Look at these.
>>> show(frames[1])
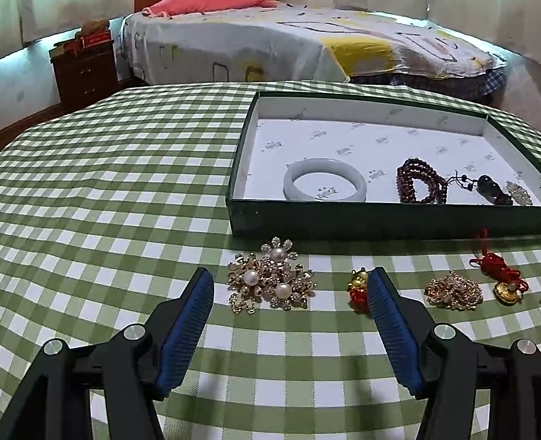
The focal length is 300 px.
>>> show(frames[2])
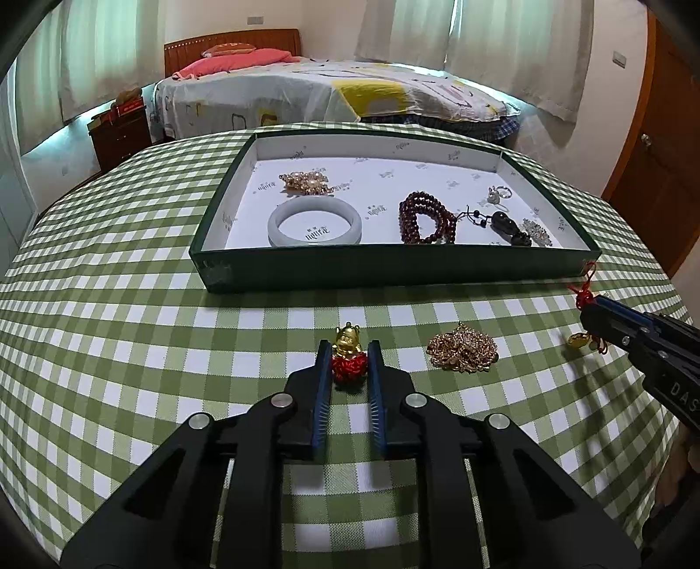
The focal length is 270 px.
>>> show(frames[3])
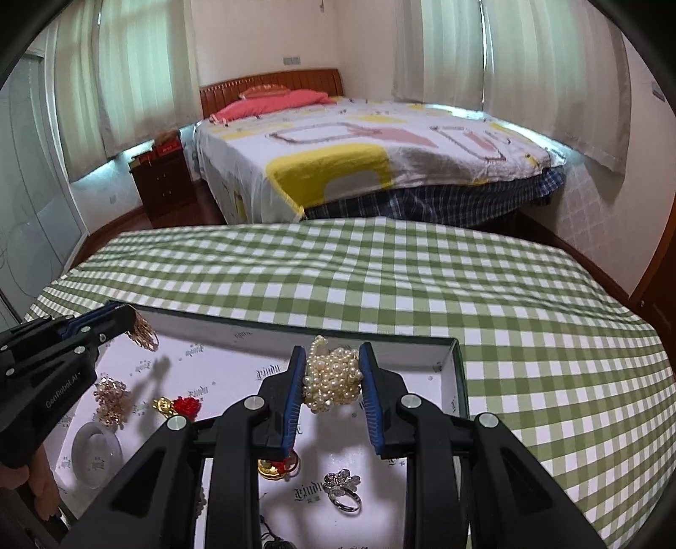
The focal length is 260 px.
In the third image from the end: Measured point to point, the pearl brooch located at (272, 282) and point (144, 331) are 102 mm apart.
